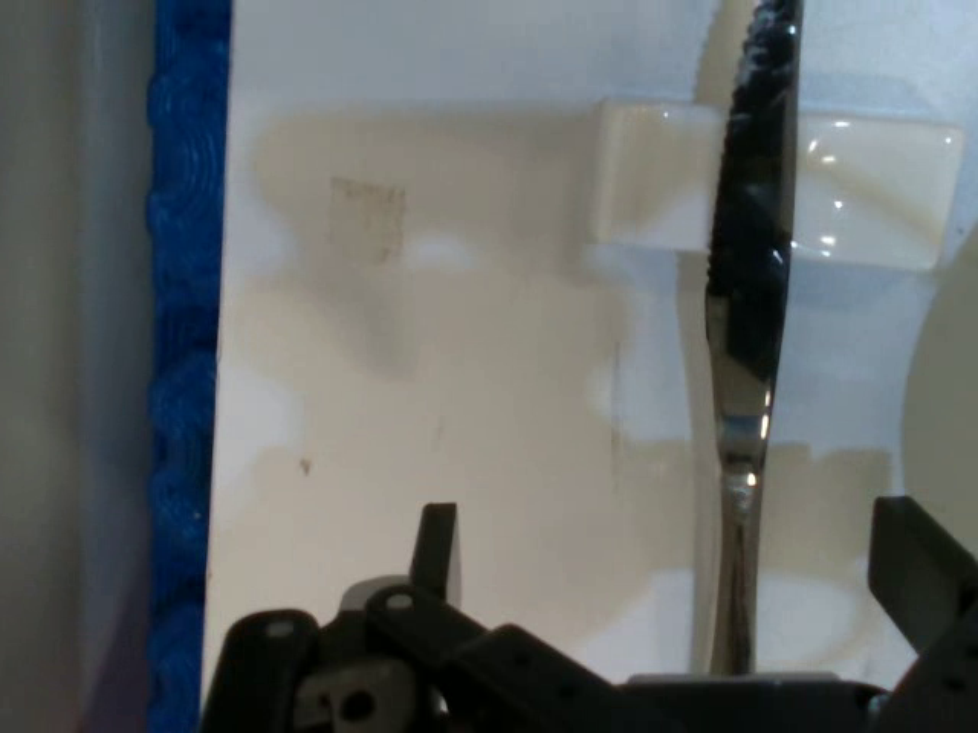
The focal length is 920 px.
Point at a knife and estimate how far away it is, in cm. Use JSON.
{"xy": [755, 191], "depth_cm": 19.8}
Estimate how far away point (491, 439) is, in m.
0.25
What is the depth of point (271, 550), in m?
0.27
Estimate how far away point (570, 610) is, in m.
0.26
